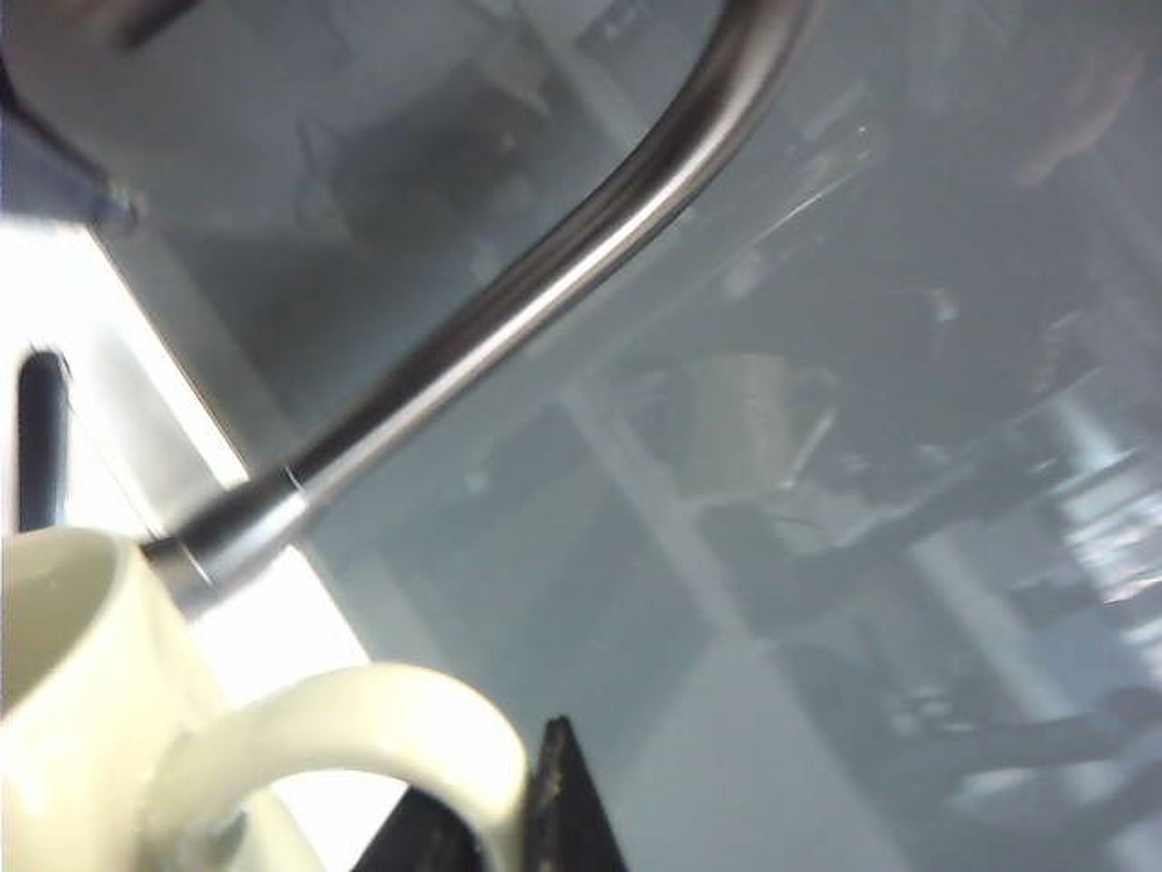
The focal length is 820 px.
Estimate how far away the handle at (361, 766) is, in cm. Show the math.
Real span ≈ 3.6 cm
Opposite edges: (162, 765), (527, 768)
Span in the image = √((527 − 162)² + (768 − 765)²) = 365 px
Distance from the camera = focal length × real span ÷ span in the image = 820 × 3.6 ÷ 365 = 8.1 cm
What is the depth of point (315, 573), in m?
0.41
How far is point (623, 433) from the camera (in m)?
0.35
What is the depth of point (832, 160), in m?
0.31
